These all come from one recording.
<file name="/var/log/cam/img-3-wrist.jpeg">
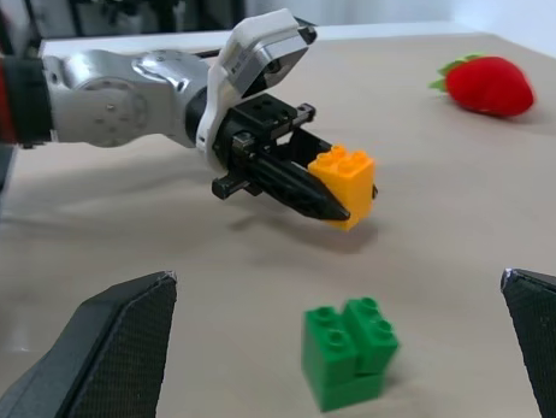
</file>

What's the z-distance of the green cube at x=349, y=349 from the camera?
19.7 cm
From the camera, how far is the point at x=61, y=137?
33.3 cm
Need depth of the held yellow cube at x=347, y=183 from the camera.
28.5 cm
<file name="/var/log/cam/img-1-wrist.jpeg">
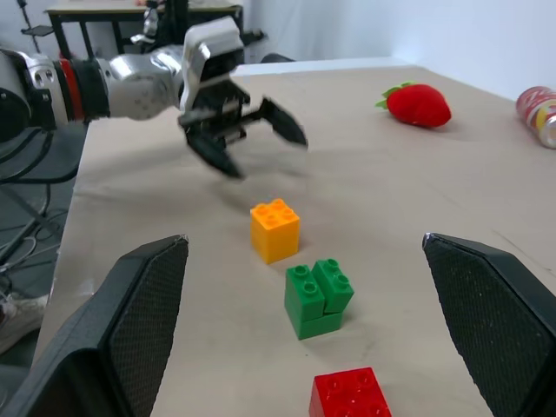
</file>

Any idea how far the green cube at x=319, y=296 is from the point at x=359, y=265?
8.8 cm
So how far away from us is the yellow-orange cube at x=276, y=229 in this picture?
26.6 cm
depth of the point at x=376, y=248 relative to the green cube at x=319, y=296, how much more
9.3 cm
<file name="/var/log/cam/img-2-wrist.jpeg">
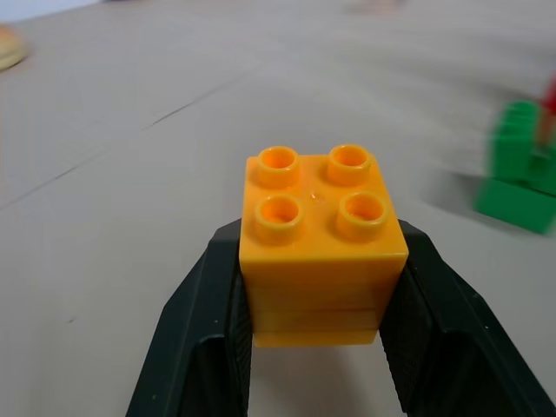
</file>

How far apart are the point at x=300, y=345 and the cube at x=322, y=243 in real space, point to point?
3.2 cm
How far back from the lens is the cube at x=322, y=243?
6.8 cm
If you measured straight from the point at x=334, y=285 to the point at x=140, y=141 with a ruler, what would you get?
20.0 cm
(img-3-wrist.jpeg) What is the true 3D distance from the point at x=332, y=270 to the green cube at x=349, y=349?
10.6 cm
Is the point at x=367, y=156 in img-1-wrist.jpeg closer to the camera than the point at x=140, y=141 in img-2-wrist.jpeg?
no
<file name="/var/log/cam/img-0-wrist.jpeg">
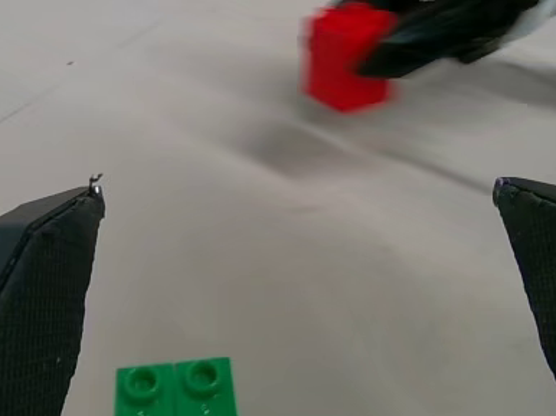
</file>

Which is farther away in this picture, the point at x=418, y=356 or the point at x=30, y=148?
the point at x=30, y=148
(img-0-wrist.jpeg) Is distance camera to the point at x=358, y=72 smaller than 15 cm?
no
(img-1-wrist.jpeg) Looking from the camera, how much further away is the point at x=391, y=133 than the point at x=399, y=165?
8.1 cm
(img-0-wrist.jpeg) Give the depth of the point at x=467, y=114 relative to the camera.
33.8 cm
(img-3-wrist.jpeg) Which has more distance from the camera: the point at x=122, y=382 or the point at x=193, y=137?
the point at x=193, y=137
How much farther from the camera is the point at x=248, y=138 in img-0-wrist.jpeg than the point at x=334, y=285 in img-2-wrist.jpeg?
24.0 cm
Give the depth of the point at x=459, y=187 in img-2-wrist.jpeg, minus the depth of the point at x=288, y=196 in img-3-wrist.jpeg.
-12.6 cm
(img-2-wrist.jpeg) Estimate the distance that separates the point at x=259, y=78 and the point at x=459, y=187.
19.3 cm
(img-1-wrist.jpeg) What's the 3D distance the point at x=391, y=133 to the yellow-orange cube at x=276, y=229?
32.6 cm
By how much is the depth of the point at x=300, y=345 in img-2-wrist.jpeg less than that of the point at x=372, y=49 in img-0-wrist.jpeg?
16.4 cm
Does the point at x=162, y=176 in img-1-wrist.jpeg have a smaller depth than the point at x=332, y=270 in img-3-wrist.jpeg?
no
